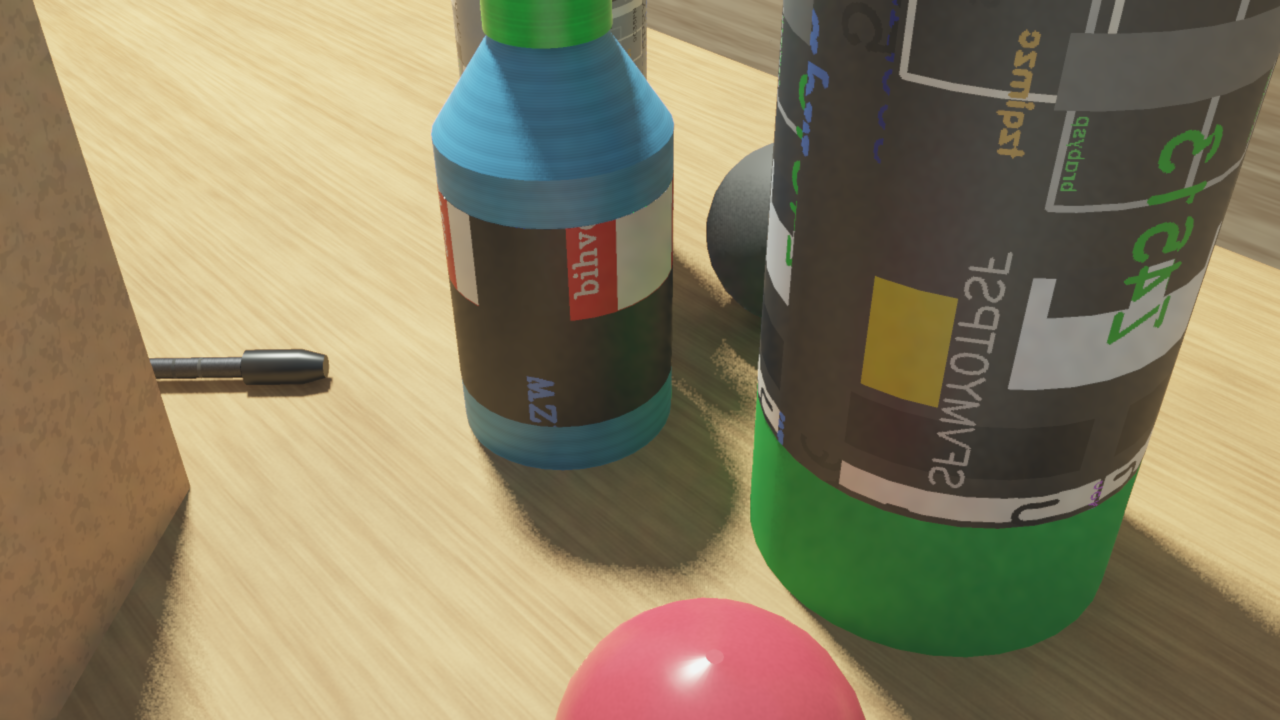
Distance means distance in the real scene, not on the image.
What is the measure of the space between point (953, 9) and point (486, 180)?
0.119 metres

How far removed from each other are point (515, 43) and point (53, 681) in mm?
169

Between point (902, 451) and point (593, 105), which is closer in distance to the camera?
point (902, 451)

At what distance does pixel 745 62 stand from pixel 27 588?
542 millimetres

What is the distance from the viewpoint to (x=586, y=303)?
0.276 meters

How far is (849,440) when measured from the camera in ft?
0.760

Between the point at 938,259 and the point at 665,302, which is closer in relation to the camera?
the point at 938,259

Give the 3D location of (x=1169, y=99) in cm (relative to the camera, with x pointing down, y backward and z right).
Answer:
(-4.1, -17.8, 8.3)

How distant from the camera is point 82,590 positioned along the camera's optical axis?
25.2 cm

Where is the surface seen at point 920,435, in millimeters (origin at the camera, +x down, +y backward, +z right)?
(15, -221, 54)

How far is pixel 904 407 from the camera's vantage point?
0.219m

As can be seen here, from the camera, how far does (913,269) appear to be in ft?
0.664

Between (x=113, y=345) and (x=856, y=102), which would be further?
(x=113, y=345)

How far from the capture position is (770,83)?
20.28 inches

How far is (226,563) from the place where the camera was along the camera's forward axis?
280 mm

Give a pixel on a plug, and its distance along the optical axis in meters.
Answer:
(249, 367), 0.331 meters

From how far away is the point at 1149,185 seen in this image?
188 millimetres

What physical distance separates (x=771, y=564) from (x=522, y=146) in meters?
0.115
